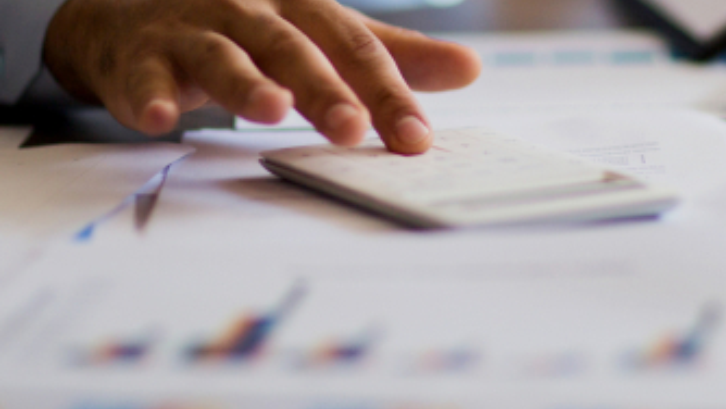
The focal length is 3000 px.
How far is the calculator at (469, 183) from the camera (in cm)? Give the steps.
Opposite edges: (261, 157), (674, 201)
True size: about 15.1 cm
Apparent size = sqrt((674 - 261)^2 + (201 - 157)^2) = 415 px
Depth = focal length * true size / apparent size = 3000 * 15.1 / 415 = 109.2 cm
